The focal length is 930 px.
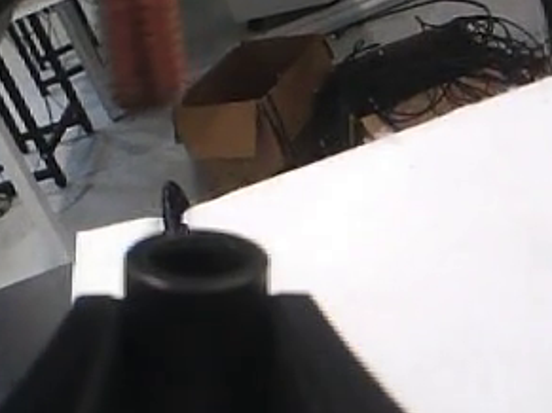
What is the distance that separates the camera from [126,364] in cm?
10.7

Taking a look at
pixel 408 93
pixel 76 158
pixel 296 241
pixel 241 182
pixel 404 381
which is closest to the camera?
pixel 404 381

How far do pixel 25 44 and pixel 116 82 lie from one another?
322.5 centimetres

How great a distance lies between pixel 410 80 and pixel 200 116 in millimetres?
500

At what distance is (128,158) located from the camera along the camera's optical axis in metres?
2.747

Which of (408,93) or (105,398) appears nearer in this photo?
(105,398)

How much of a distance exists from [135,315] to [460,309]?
0.437m

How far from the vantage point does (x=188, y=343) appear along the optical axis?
0.104 m

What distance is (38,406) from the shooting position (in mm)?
88

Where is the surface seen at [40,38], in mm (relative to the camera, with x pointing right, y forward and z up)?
(-815, 3126, 579)

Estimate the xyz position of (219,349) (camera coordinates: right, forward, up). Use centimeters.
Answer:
(-0.6, 10.5, -1.6)

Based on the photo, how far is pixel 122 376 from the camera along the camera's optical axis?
4.17 inches

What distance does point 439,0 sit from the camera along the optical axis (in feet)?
9.425

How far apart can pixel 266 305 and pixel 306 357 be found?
1.2cm

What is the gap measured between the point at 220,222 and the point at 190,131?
1538mm

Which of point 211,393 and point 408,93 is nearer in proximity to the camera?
point 211,393

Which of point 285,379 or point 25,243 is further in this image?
point 25,243

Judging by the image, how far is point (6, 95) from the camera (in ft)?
9.448

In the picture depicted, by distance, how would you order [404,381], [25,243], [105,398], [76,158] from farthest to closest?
[76,158] → [25,243] → [404,381] → [105,398]

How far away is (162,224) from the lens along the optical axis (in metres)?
0.731

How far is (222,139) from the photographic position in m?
2.152

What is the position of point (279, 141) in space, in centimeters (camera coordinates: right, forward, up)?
(0.9, 209.1, 14.7)

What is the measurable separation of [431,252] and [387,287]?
1.41 inches
